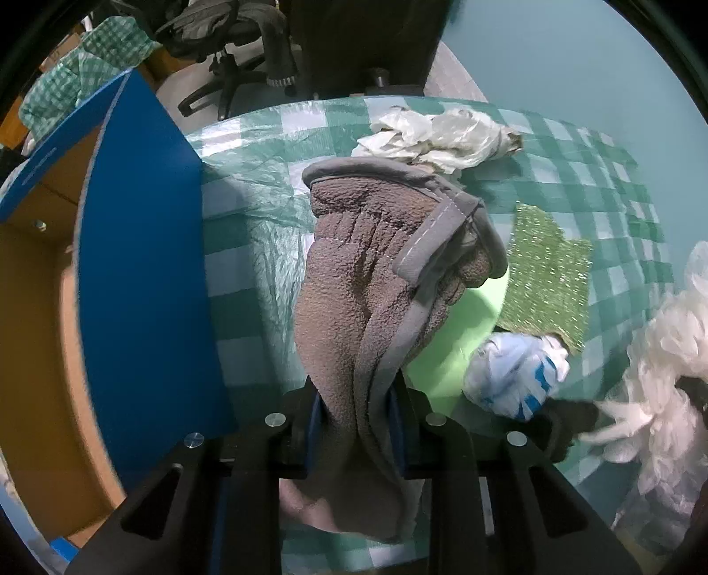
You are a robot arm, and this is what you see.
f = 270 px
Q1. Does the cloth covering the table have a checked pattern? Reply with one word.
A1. Yes

Q2. What's the distance to the glittery green cloth seen at [549, 274] from the camera position in inches? Just the number.
A2. 5.9

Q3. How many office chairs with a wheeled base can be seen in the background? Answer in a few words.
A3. One office chair

Q4. Checking: how far is the grey-brown fleece mitt seen at [375, 283] from my camera right now in inches? Just the number.
A4. 3.8

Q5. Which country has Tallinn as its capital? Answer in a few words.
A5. Estonia

Q6. camera to the blue-white wad seen at [513, 377] distance pls
Measure in inches. Just the number.
A6. 4.9

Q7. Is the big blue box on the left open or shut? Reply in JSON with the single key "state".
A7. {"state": "open"}

